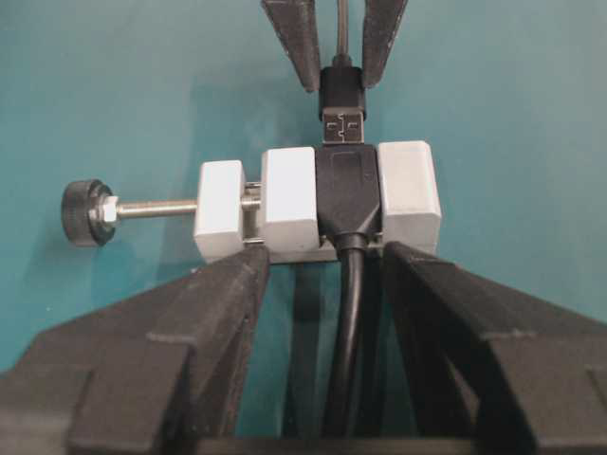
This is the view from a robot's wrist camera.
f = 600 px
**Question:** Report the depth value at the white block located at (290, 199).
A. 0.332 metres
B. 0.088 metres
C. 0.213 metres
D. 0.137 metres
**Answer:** D

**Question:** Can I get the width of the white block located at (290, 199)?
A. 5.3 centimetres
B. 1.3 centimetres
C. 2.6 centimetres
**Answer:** B

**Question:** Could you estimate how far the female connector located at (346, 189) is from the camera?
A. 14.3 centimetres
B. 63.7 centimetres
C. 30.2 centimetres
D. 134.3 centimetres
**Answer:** A

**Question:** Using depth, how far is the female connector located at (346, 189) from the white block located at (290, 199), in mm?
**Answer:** 15 millimetres

